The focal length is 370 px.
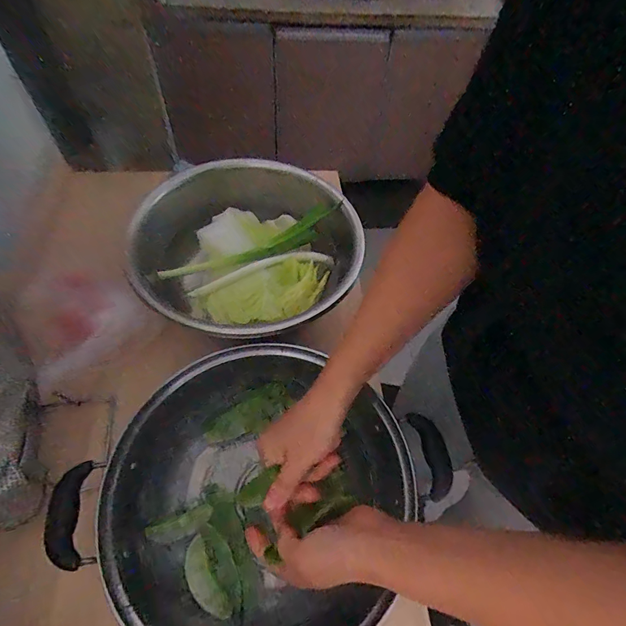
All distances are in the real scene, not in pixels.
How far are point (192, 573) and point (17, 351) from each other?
11.15 inches

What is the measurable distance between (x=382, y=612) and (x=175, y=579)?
17.8cm

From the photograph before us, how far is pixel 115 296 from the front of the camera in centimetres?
44.0

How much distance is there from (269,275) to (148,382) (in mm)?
205

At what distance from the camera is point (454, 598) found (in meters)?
0.24

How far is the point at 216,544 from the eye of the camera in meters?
0.35

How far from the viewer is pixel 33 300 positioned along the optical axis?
0.39 m

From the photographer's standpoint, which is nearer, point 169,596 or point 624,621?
point 624,621

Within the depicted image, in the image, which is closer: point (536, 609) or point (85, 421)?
point (536, 609)

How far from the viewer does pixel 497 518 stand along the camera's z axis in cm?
32.3

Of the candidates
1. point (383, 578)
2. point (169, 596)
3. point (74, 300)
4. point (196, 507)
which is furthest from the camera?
point (74, 300)

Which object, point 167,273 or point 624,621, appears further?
point 167,273

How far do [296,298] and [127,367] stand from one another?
22.4 cm

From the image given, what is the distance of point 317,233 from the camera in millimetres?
517

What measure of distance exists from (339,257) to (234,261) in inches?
5.74

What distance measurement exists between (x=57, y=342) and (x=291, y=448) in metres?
0.29

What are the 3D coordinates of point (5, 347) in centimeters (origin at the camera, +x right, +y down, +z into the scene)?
(-31.5, 3.6, 38.4)

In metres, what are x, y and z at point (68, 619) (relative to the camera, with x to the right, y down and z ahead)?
(-0.214, 0.269, 0.329)

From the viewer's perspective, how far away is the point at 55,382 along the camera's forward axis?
0.41m

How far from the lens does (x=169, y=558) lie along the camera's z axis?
1.091ft

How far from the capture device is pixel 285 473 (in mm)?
314

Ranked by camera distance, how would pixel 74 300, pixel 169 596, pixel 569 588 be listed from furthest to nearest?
pixel 74 300
pixel 169 596
pixel 569 588

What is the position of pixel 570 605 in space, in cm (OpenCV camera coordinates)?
(14.4, 16.3, 20.9)
